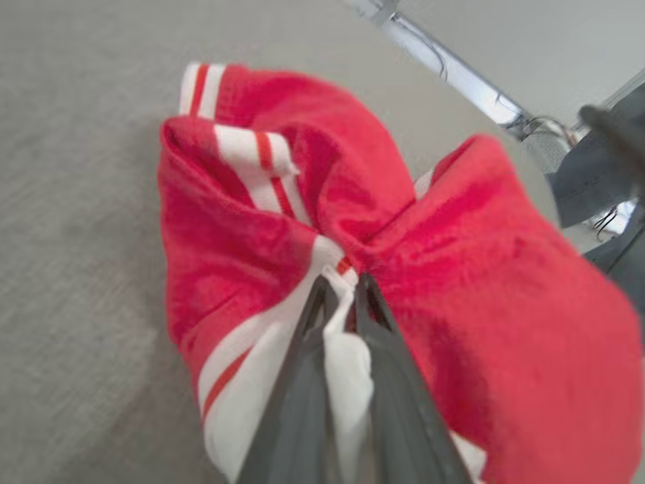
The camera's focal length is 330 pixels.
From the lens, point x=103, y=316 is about 13.4 centimetres away.
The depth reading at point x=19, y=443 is 10.7 centimetres.
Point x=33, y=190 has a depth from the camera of 14.7 centimetres.
